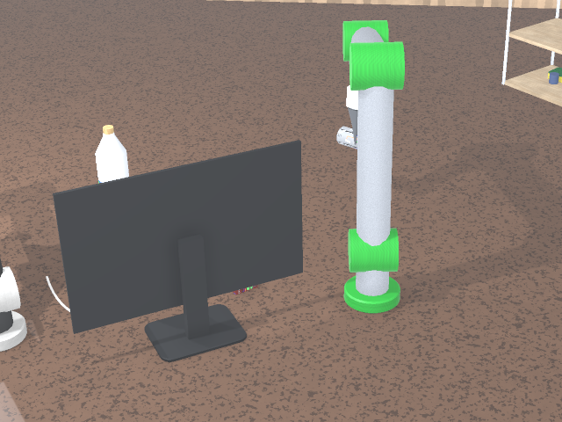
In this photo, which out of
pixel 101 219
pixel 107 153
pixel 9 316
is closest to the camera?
pixel 101 219

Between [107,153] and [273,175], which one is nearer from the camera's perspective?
[273,175]

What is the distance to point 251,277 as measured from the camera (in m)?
2.509

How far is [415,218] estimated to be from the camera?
2997 millimetres

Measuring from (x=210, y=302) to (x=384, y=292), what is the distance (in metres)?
0.447

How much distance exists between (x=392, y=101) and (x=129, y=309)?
78.2 cm

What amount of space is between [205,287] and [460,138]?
138.0cm

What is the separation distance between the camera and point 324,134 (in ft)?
11.597

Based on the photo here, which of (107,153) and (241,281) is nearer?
(241,281)

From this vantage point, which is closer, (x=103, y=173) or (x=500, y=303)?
(x=500, y=303)

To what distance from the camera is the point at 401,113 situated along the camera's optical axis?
12.047 feet

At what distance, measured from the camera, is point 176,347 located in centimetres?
245.1

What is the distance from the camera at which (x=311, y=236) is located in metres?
2.922

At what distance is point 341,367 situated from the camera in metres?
2.385

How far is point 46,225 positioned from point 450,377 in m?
1.315

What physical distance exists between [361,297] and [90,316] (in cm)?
67.7

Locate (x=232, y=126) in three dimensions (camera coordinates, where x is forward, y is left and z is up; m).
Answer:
(3.612, 0.172, 0.299)

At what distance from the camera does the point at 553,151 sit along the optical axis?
336.9 cm

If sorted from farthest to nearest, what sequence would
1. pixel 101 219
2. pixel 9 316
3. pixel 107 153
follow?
pixel 107 153
pixel 9 316
pixel 101 219

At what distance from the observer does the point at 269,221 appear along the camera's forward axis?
246.0 centimetres

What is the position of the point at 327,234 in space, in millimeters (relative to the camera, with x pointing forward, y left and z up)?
(2928, -132, -67)

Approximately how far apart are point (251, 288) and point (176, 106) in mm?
1282

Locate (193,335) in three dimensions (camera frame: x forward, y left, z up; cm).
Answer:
(247.7, 21.2, -30.1)
